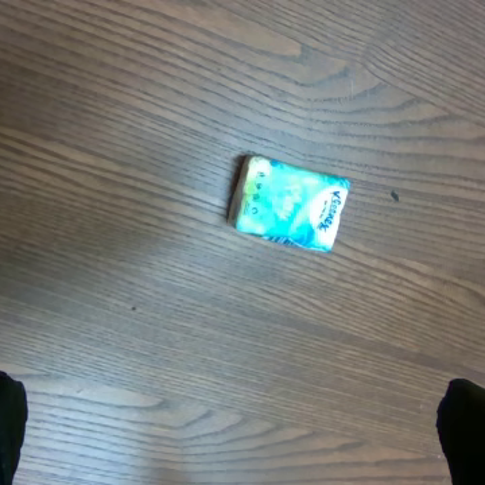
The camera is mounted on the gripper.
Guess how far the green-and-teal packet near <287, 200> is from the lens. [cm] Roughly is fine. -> 30 cm
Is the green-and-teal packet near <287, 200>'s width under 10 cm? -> yep
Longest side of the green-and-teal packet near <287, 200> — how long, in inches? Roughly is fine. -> 3 in
